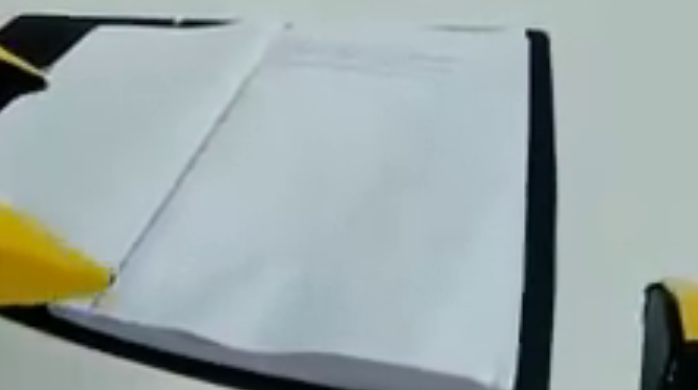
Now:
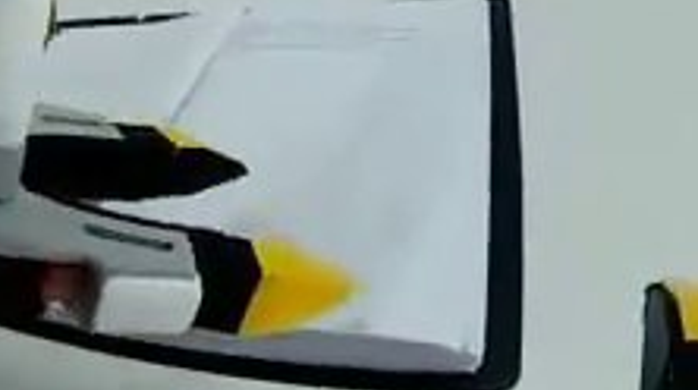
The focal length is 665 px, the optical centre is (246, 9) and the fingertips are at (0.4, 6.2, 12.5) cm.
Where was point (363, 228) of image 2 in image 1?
[400, 257]
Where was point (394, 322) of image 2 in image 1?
[426, 353]
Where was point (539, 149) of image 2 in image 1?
[573, 188]
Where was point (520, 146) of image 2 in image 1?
[555, 183]
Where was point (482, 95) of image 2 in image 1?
[520, 132]
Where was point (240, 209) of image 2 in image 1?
[278, 230]
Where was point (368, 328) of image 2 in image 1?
[399, 357]
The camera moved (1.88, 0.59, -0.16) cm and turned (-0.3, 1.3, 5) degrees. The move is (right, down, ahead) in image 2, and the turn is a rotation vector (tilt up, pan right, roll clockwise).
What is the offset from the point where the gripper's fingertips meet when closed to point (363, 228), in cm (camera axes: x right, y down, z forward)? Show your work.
Match in image 1: (400, 257)
Lens distortion: too large to triangulate
Depth: about 27.9 cm
Right of the camera: about 5.1 cm
Down from the camera: about 9.7 cm
Offset = (right, down, depth) - fingertips = (5.1, 9.7, 27.9) - (0.4, 6.2, 12.5) = (4.7, 3.5, 15.4) cm
Between the fingers? no
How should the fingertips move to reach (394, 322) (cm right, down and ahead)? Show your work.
Match in image 1: (426, 353)
Lens distortion: too large to triangulate
Depth: about 22.5 cm
Right of the camera: about 5.5 cm
Down from the camera: about 11.7 cm
Offset = (right, down, depth) - fingertips = (5.5, 11.7, 22.5) - (0.4, 6.2, 12.5) = (5.1, 5.5, 10.0) cm
Between the fingers? no
